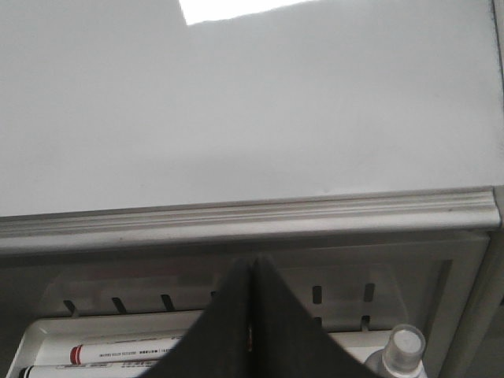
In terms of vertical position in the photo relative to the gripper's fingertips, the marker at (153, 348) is further down.
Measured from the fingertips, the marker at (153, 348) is 23 centimetres away.
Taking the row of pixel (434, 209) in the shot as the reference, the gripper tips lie below it.
